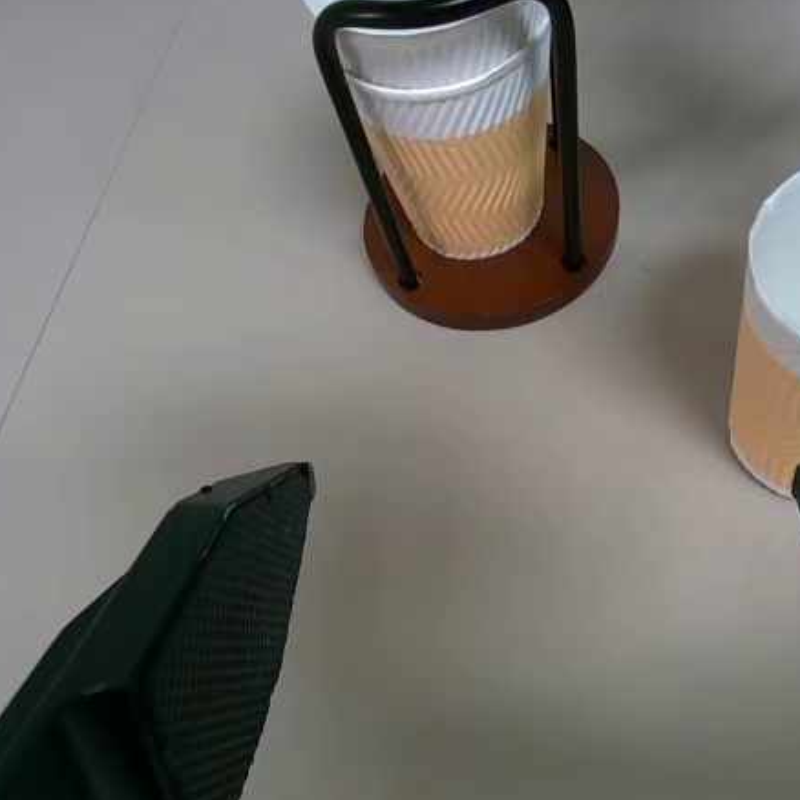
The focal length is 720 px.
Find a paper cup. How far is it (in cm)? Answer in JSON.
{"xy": [457, 147], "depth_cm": 21.9}
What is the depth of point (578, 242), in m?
0.256
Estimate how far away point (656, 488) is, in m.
0.240
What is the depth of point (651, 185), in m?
0.294
